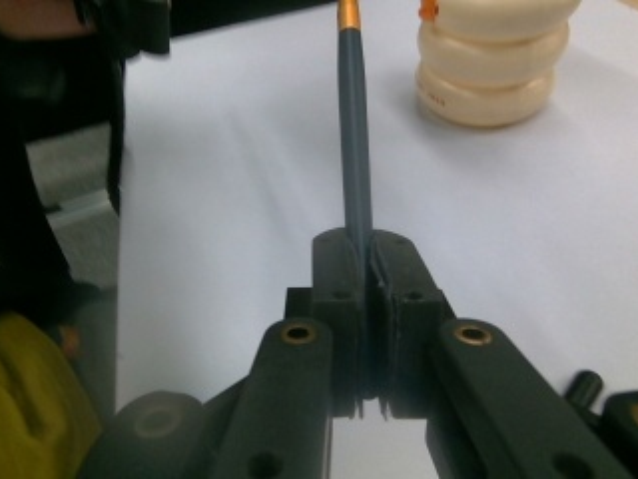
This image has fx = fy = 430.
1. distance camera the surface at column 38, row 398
29.3 cm from the camera.
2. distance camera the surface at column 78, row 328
38.3 cm from the camera.
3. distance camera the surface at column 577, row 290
22.5 cm from the camera.
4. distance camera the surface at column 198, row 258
27.3 cm from the camera.
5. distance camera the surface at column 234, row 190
31.3 cm from the camera.
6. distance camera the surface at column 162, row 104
41.1 cm from the camera.
